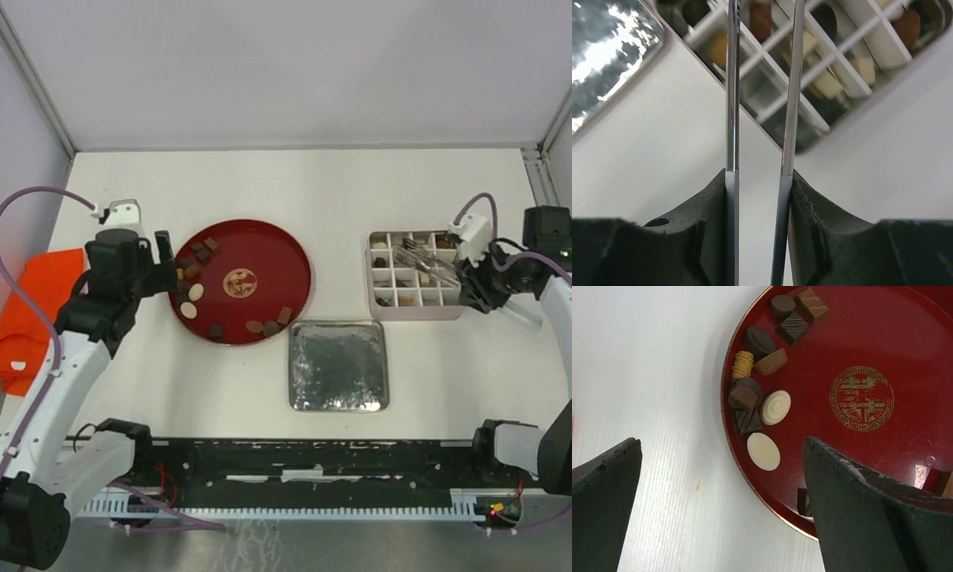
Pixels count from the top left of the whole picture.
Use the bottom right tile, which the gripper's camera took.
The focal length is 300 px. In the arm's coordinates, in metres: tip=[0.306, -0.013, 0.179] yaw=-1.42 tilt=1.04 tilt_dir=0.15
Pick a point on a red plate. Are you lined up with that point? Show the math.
Red plate: at (913, 327)
Going straight down, the gripper lands at: (722, 447)
Offset right in the picture ≈ 0.213 m
Offset up in the picture ≈ 0.131 m
Picture right, in the arm's axes = (cos(yaw), sin(yaw)) = (cos(-1.42), sin(-1.42)) = (0.150, -0.989)
Picture up, in the arm's axes = (-sin(yaw), cos(yaw)) = (0.989, 0.150)
Move = offset right × picture right + offset up × picture up = 0.213 × (0.150, -0.989) + 0.131 × (0.989, 0.150) = (0.162, -0.191) m
Goal = tip + move = (0.306, -0.013) + (0.162, -0.191) = (0.468, -0.204) m
Length of the move = √(0.162² + (-0.191)²) = 0.250 m
Lined up (within 0.02 m)? 0.250 ≥ 0.02, so no
